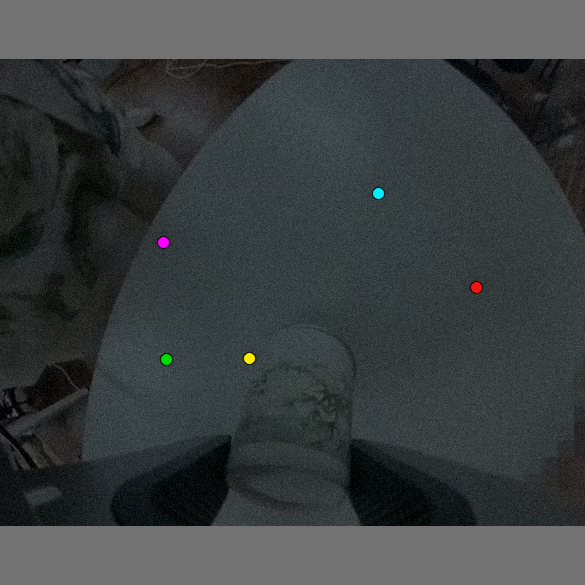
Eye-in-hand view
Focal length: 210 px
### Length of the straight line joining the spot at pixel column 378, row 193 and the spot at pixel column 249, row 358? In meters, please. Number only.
0.162

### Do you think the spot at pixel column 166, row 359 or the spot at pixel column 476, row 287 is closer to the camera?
spot at pixel column 476, row 287

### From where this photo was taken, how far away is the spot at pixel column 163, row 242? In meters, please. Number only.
0.163

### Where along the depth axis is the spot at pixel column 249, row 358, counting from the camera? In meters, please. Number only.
0.161

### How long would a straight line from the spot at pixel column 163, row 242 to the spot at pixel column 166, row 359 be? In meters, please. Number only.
0.104

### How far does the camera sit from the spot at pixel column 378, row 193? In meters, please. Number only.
0.148

